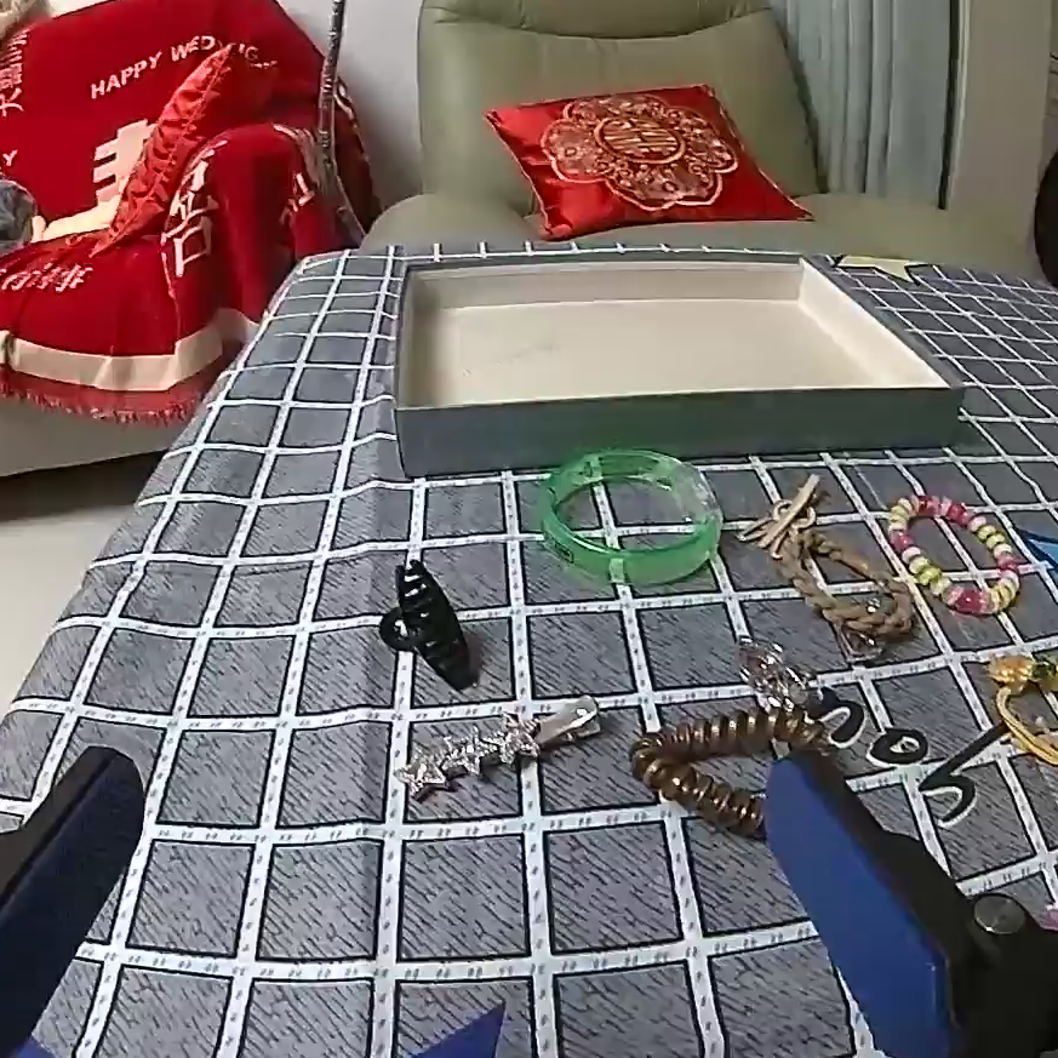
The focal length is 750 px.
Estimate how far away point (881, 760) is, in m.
0.20
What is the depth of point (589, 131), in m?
1.06
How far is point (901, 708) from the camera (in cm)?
21.5
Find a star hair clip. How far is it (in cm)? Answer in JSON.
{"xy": [433, 768], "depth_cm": 21.7}
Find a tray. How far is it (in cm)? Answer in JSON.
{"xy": [527, 364], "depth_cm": 42.1}
